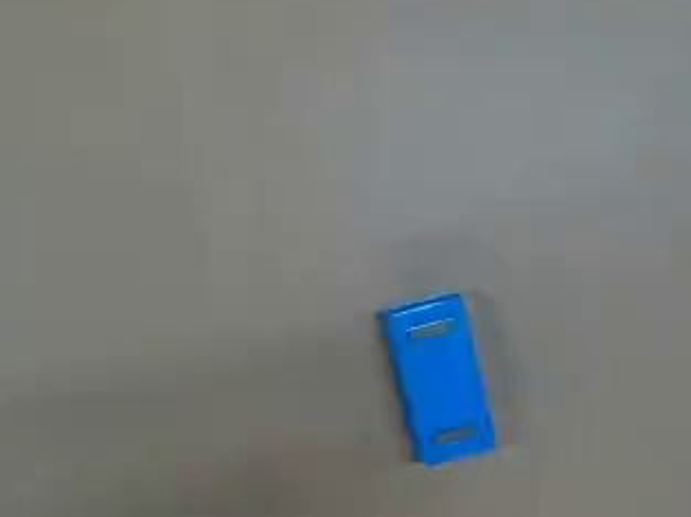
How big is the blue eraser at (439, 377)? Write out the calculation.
True span ~ 10.8 cm
Opposite edges: (421, 302), (460, 459)
Apparent span = sqrt((460 - 421)**2 + (459 - 302)**2) = 162 px
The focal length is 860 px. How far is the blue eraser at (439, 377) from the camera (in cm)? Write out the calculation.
Depth = focal length * true span / apparent span = 860 * 10.8 / 162 = 57.3 cm
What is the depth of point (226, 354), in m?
0.597
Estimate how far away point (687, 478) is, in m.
0.602
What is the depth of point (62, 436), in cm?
60.9
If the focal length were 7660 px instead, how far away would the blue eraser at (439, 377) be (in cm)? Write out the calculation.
Depth = focal length * true span / apparent span = 7660 * 10.8 / 162 = 510.7 cm
